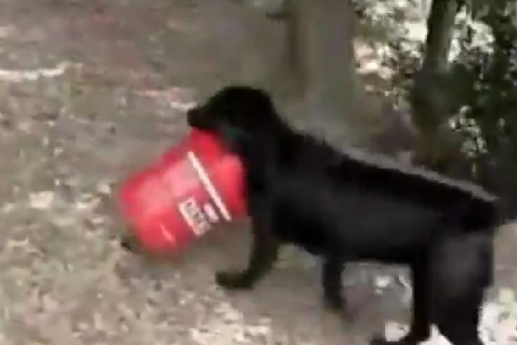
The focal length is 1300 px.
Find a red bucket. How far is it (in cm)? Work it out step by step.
Position in the image: (184, 194)
Endpoints: (132, 228), (238, 158)
Apparent size = sqrt((238 - 132)**2 + (228 - 158)**2) = 127 px
True size ~ 34.0 cm
Distance = focal length * true size / apparent size = 1300 * 34.0 / 127 = 348.0 cm
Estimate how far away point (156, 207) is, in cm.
350.5
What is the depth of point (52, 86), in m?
4.438
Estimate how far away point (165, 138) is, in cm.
420.8
